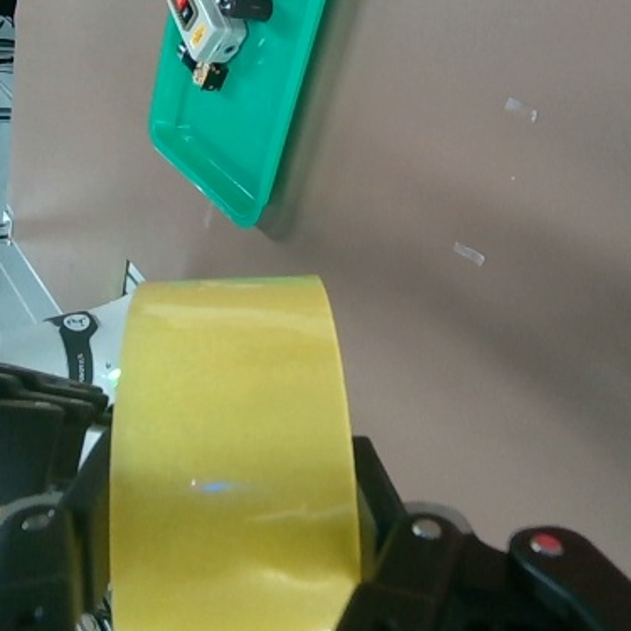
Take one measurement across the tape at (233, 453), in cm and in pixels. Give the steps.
Actual span ≈ 4.9 cm
Edge pixels: (113, 454), (352, 454)
Span in pixels = 352 − 113 = 239 px
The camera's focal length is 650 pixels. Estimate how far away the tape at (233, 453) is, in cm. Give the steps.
Distance from the camera = focal length × actual span ÷ span in pixels = 650 × 4.9 ÷ 239 = 13.3 cm
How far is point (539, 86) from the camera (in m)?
0.49
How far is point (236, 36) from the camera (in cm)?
72.4
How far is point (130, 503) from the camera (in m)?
0.13
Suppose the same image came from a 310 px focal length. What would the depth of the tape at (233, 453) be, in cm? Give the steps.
Distance from the camera = focal length × actual span ÷ span in pixels = 310 × 4.9 ÷ 239 = 6.4 cm
